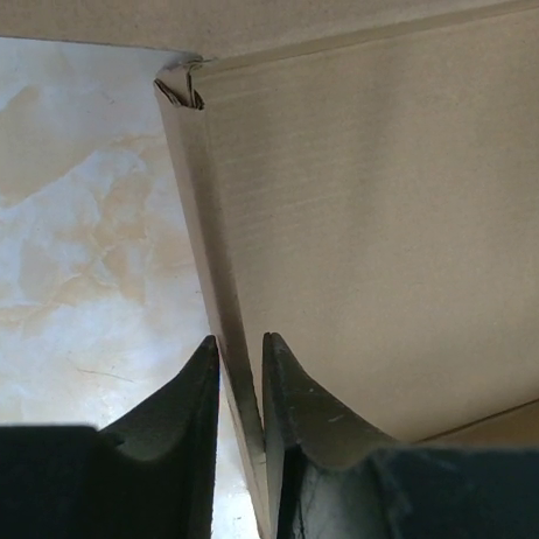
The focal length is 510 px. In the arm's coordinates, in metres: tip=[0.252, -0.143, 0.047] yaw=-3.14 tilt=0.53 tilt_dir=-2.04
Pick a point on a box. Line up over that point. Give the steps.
Box: at (452, 156)
Spot straight below the gripper: (222, 305)
Error right in the image ≈ 0.084 m
Error up in the image ≈ 0.048 m
Image right, in the arm's axes = (cos(yaw), sin(yaw)) = (cos(-3.14), sin(-3.14)) = (-1.000, -0.002)
Image up, in the arm's axes = (-sin(yaw), cos(yaw)) = (0.002, -1.000)
Move = error right × image right + error up × image up = 0.084 × (-1.000, -0.002) + 0.048 × (0.002, -1.000) = (-0.084, -0.048) m
Target = tip + move = (0.252, -0.143) + (-0.084, -0.048) = (0.168, -0.191) m
Length of the move = √((-0.084)² + (-0.048)²) = 0.097 m
Lined up before moving (within 0.02 m)? 0.097 ≥ 0.02, so no
